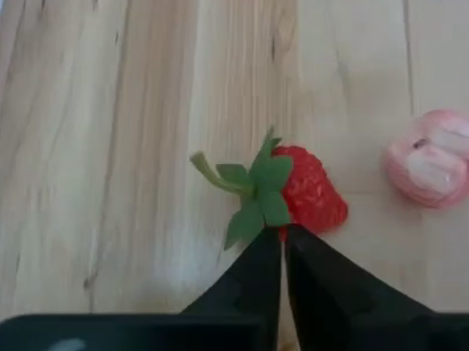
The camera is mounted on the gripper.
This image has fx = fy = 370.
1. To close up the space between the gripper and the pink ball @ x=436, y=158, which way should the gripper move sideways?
Right.
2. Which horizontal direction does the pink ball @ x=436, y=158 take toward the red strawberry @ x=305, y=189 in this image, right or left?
Left.
